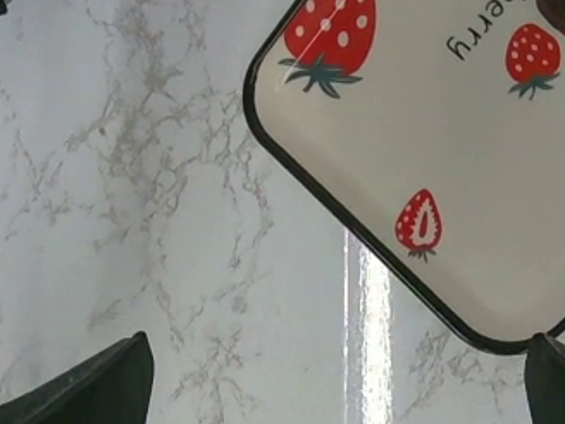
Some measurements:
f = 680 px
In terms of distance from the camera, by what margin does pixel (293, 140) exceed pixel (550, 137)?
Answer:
That's about 72 mm.
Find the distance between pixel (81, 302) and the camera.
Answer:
Maybe 552 mm.
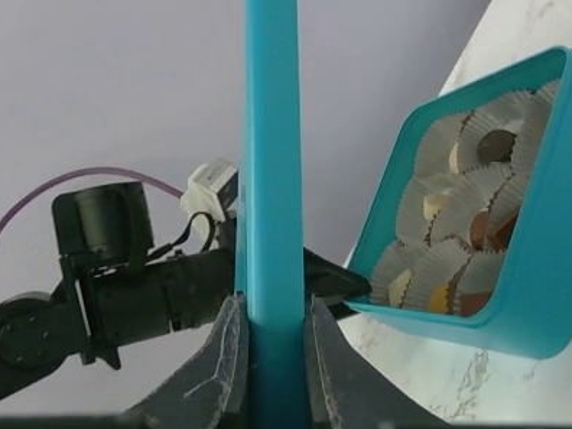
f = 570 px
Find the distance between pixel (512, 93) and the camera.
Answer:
Maybe 416 mm.
